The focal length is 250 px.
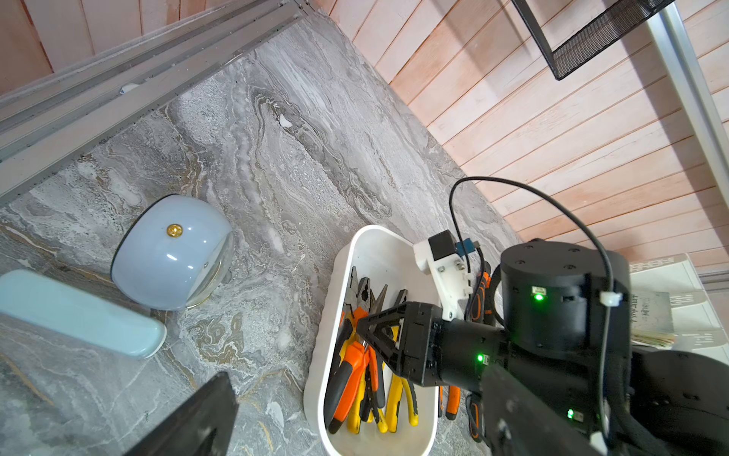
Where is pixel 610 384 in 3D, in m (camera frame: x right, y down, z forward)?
(0.145, 0.081, 0.146)

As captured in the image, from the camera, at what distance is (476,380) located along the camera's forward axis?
20.0cm

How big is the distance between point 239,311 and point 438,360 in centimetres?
20.7

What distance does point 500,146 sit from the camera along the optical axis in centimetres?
61.6

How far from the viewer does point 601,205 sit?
24.76 inches

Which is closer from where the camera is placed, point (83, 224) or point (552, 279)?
point (552, 279)

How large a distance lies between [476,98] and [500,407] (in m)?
0.627

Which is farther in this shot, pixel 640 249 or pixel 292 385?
pixel 640 249

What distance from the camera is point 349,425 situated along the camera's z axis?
6.5cm

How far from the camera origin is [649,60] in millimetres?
434

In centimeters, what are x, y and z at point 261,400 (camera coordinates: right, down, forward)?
(-9.9, 16.1, 26.4)

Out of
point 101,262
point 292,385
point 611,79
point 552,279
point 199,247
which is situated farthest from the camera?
point 611,79

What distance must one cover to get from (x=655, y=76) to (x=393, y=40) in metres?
0.472

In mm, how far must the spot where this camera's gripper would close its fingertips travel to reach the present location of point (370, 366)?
224

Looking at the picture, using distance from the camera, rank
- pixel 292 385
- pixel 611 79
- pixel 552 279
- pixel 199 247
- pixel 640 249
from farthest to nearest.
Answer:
pixel 640 249, pixel 611 79, pixel 292 385, pixel 199 247, pixel 552 279

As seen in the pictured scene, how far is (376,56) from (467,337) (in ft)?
1.905

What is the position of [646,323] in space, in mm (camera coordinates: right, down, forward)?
(547, 160, 482)

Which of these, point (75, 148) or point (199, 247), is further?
point (75, 148)

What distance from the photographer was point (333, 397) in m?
0.260

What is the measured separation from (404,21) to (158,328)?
617mm

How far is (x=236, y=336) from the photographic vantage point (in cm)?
26.9

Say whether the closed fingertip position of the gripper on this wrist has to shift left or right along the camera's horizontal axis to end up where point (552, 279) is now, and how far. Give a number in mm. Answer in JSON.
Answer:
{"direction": "right", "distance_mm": 121}

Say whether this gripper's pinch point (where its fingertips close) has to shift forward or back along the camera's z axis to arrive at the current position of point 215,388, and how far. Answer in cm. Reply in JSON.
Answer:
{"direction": "back", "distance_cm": 1.7}

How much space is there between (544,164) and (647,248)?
36.8 centimetres

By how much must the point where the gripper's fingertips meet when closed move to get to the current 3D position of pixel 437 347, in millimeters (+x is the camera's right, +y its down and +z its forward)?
(69, 44, 128)

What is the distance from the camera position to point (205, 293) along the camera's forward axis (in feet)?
0.809

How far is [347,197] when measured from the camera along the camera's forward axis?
0.411 metres
